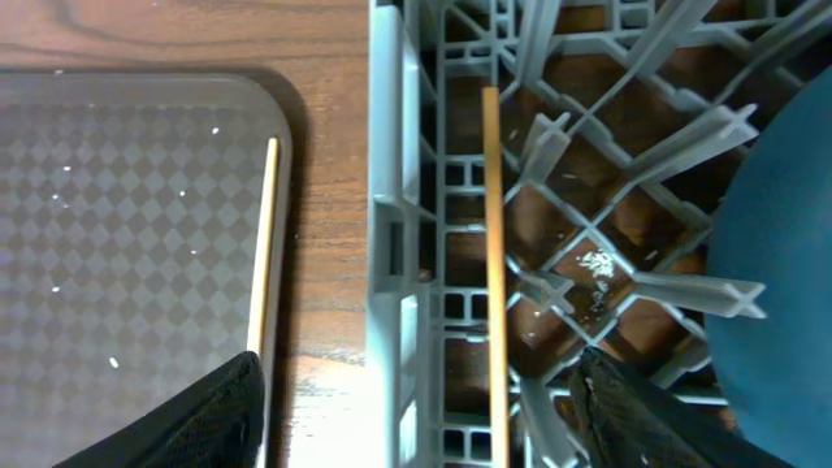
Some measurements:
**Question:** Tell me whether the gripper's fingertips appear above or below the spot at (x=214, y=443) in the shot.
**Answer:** above

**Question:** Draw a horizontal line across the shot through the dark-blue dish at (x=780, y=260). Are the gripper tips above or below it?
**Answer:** below

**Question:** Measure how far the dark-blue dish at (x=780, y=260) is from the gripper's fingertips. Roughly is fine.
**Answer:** 12 centimetres

